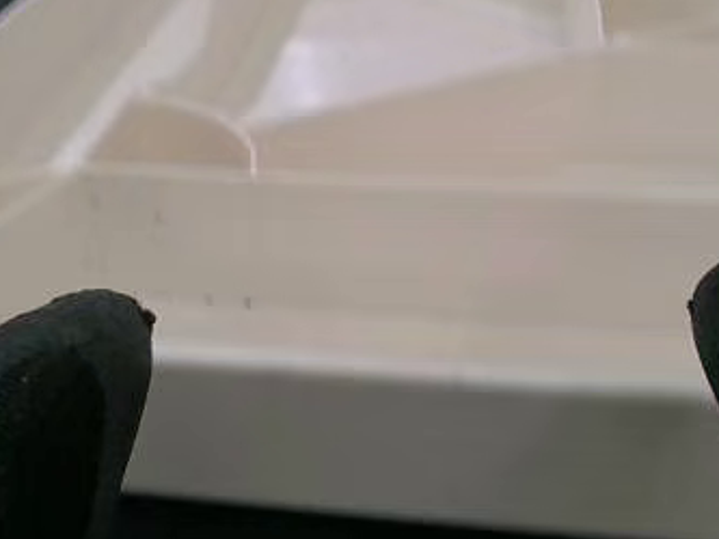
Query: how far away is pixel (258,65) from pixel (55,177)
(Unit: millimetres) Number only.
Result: 120
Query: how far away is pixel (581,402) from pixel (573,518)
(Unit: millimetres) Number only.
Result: 21
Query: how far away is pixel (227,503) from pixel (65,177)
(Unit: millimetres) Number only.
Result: 66
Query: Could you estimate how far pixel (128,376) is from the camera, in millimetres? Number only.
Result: 91
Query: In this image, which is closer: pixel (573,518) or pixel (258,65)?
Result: pixel (573,518)
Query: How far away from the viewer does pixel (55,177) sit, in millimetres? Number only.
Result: 156
